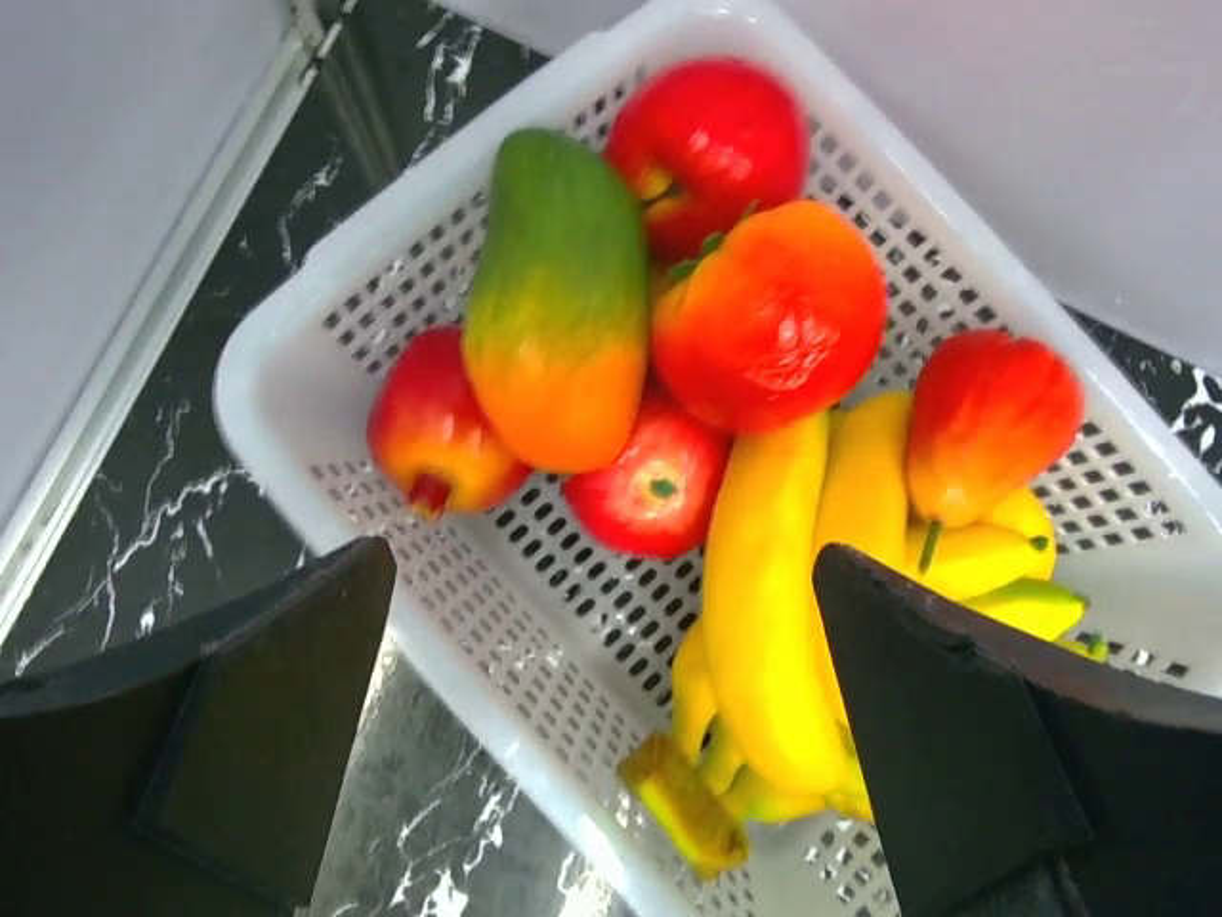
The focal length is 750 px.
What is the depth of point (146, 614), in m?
0.341
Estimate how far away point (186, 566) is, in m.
0.345
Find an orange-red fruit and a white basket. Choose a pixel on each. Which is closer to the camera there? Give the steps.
Orange-red fruit: at (999, 402), depth ≈ 26.5 cm
White basket: at (541, 631), depth ≈ 33.5 cm
Depths: 26.5 < 33.5
Closer to the camera: orange-red fruit
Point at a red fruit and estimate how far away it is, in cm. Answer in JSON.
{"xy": [711, 142], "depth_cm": 27.1}
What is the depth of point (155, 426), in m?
0.350
